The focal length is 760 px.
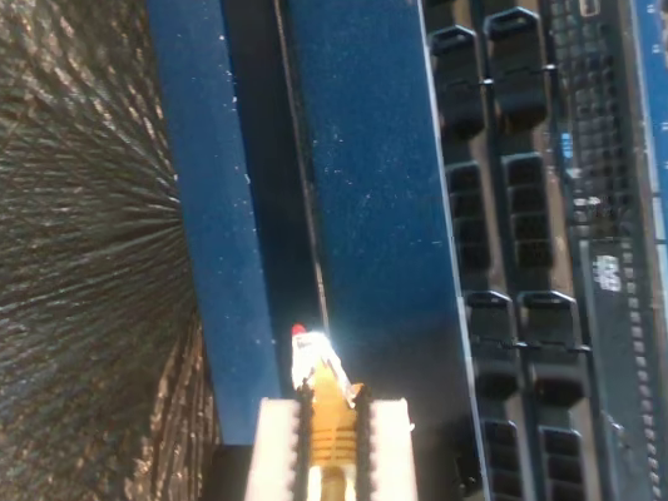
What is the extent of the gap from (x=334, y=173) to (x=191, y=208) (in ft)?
0.37

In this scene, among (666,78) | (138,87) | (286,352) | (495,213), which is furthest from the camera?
(286,352)

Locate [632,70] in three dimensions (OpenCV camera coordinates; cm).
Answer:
(10.6, -6.4, 27.3)

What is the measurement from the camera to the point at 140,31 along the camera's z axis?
1.101ft

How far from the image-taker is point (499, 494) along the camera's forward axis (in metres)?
0.32

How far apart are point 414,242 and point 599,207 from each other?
253 mm

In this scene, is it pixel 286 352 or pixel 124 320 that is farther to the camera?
pixel 286 352

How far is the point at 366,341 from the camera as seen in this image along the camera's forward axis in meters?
0.49

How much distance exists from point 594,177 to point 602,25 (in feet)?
0.18

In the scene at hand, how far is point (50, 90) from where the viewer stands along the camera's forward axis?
30.2cm

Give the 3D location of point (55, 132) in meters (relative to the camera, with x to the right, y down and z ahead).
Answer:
(-0.109, -0.047, 0.304)

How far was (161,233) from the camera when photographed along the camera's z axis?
34.0 centimetres

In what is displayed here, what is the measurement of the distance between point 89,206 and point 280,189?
11.8cm

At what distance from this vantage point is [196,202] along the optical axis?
0.39 meters

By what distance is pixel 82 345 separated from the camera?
30.6 cm

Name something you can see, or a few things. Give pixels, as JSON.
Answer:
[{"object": "cable", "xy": [330, 426]}, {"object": "equipment rack", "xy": [364, 144]}, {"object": "small clear plug", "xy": [313, 360]}]

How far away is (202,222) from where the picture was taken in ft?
1.30

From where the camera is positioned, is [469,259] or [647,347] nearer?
[647,347]
